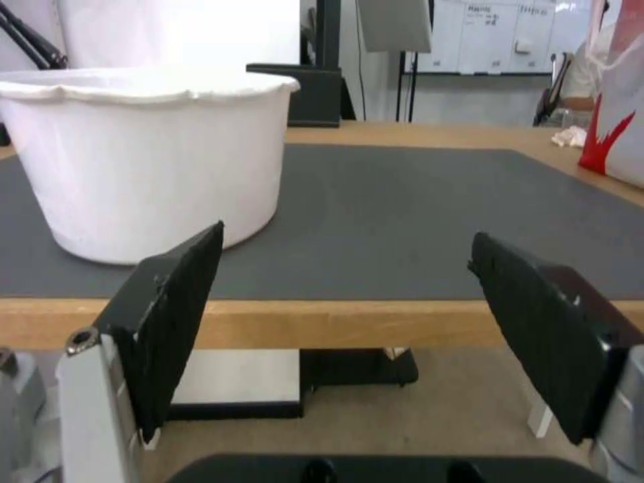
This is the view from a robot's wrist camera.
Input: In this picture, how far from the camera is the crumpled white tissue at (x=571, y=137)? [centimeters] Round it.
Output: 68 centimeters
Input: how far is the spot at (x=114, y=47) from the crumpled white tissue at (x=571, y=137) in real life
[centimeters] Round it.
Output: 104 centimeters
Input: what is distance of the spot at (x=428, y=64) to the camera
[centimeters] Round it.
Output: 282 centimeters
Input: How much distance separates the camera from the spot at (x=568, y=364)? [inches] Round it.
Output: 3 inches
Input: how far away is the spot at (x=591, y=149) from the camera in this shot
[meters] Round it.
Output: 0.51 meters
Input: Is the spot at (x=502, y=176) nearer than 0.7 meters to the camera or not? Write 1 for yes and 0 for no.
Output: 1
